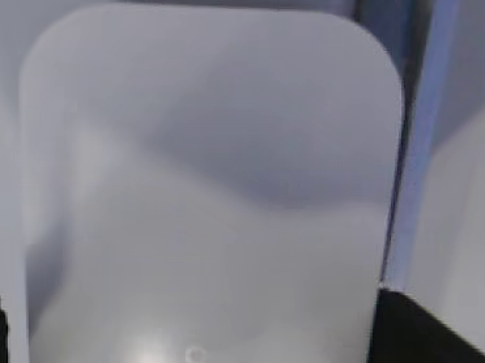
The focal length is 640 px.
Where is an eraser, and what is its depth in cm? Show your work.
Location: (205, 264)
Edges: (28, 270), (381, 270)
Size in pixels = 381 - 28 = 353 px
Actual size ~ 6.1 cm
Depth = focal length * actual size / size in pixels = 640 * 6.1 / 353 = 11.1 cm
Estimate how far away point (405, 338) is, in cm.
9.9
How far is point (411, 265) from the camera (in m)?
0.16
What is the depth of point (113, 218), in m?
0.11
